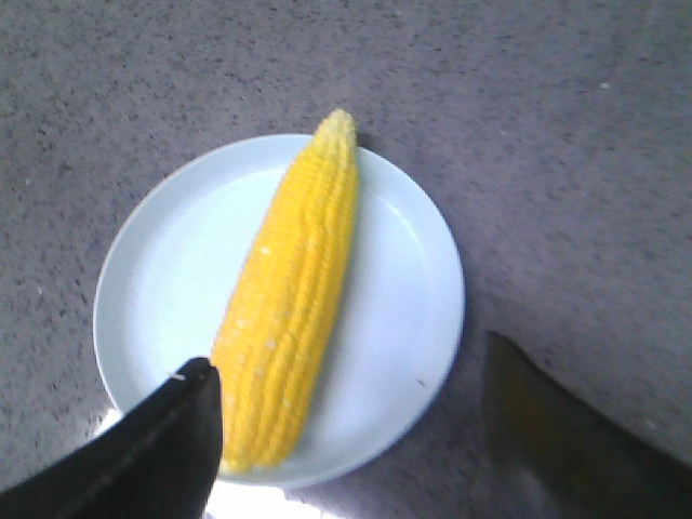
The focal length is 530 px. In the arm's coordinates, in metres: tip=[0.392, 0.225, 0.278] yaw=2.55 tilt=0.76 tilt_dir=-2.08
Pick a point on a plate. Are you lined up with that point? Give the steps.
Plate: at (400, 281)
Spot straight below the gripper: (380, 434)
Gap right in the picture ≈ 0.013 m
Gap up in the picture ≈ 0.075 m
Picture right, in the arm's axes = (cos(yaw), sin(yaw)) = (cos(2.55), sin(2.55)) = (-0.830, 0.558)
Picture up, in the arm's axes = (-sin(yaw), cos(yaw)) = (-0.558, -0.830)
Move = gap right × picture right + gap up × picture up = 0.013 × (-0.830, 0.558) + 0.075 × (-0.558, -0.830) = (-0.053, -0.055) m
Target = tip + move = (0.392, 0.225) + (-0.053, -0.055) = (0.339, 0.170) m
Distance to move = √((-0.053)² + (-0.055)²) = 0.076 m
Lined up (within 0.02 m)? 0.076 ≥ 0.02, so no
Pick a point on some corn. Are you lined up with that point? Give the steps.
Corn: at (293, 293)
Spot straight below the gripper: (380, 434)
Gap right in the picture ≈ -0.035 m
Gap up in the picture ≈ 0.057 m
Picture right, in the arm's axes = (cos(yaw), sin(yaw)) = (cos(2.55), sin(2.55)) = (-0.830, 0.558)
Picture up, in the arm's axes = (-sin(yaw), cos(yaw)) = (-0.558, -0.830)
Move = gap right × picture right + gap up × picture up = -0.035 × (-0.830, 0.558) + 0.057 × (-0.558, -0.830) = (-0.003, -0.067) m
Target = tip + move = (0.392, 0.225) + (-0.003, -0.067) = (0.389, 0.158) m
Distance to move = √((-0.003)² + (-0.067)²) = 0.067 m
Lined up (within 0.02 m)? 0.067 ≥ 0.02, so no
